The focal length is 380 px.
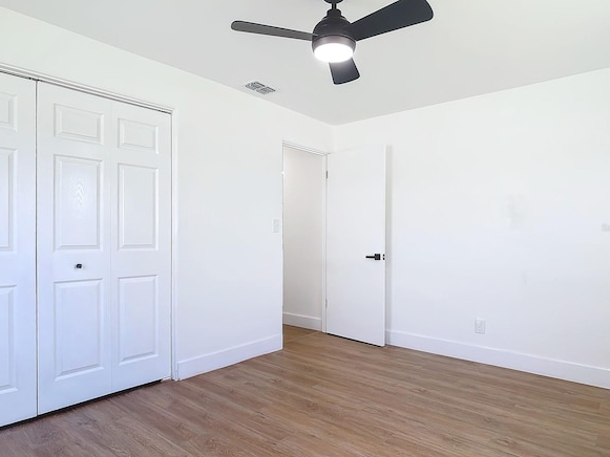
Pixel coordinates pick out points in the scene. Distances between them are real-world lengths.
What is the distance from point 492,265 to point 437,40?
2037 millimetres

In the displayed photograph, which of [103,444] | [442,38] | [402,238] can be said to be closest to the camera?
[103,444]

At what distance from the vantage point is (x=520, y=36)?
2475 millimetres

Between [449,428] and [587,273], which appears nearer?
[449,428]

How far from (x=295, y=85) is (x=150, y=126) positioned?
4.14 ft

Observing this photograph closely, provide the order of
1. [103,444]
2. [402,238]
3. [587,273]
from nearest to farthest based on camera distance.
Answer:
[103,444]
[587,273]
[402,238]

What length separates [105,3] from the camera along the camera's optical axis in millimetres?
2180

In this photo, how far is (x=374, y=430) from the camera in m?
2.30

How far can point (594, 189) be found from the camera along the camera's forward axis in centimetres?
303

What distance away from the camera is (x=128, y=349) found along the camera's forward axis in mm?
2813

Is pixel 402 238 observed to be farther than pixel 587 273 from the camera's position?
Yes

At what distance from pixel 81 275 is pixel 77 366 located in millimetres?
606

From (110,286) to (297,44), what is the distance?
7.01 ft

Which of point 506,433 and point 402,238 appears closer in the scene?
point 506,433

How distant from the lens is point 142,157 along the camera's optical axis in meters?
2.88

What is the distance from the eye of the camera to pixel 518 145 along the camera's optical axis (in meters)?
3.38

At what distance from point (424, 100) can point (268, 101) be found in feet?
4.99

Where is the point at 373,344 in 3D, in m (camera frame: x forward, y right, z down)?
(4.06, 0.72, 1.23)

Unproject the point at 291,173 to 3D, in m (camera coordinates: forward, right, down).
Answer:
(5.08, -0.18, -0.73)

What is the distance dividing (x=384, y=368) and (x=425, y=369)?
36 centimetres

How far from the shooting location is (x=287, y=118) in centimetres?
400

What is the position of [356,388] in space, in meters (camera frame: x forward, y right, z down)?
(2.92, 0.39, 1.22)

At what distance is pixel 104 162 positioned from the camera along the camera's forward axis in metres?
2.68
